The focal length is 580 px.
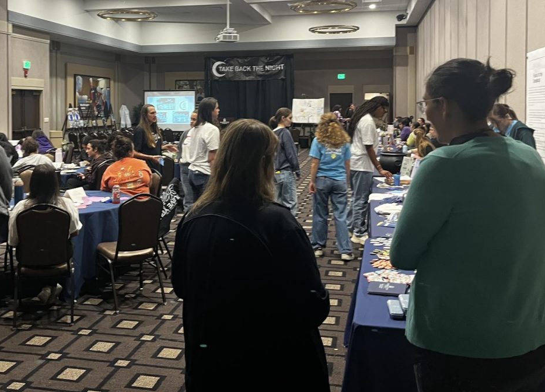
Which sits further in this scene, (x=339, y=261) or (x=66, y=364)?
(x=339, y=261)

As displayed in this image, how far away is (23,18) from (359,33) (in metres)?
9.91

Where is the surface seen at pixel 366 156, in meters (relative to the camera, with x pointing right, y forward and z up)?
(0.99, 6.07, 0.42)

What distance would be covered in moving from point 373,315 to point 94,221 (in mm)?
3100

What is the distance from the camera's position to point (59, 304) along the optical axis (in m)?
4.60

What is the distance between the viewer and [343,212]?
5.87 metres

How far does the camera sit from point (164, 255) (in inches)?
241

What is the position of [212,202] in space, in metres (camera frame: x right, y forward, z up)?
(-0.18, 1.68, -0.02)

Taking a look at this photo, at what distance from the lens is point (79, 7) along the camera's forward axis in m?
15.8

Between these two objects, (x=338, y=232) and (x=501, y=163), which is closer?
(x=501, y=163)

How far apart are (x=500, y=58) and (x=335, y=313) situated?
3.67 metres

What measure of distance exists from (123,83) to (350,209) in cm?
1615

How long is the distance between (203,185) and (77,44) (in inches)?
509

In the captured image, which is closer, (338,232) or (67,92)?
(338,232)

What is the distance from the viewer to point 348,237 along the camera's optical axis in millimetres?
5956

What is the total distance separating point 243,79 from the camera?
20890 millimetres

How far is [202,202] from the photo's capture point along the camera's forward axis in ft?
5.62

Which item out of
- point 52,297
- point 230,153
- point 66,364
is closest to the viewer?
point 230,153

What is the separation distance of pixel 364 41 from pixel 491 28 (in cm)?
1173

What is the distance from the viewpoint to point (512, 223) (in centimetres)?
143

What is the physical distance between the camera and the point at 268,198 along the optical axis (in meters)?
1.69

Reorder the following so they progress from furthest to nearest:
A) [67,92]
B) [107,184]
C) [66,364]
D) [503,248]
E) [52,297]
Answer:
[67,92] → [107,184] → [52,297] → [66,364] → [503,248]

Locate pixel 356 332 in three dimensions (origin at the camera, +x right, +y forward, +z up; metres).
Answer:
(0.31, 2.15, -0.50)
